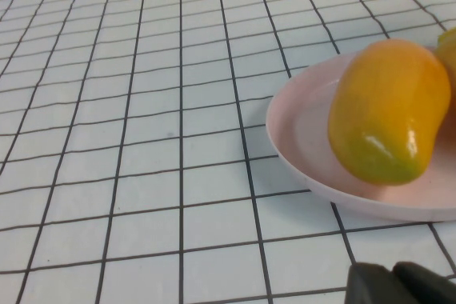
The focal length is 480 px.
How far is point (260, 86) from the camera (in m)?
0.41
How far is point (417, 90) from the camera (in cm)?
27.0
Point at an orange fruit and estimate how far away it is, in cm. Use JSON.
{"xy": [389, 111], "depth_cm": 26.2}
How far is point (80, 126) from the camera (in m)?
0.41
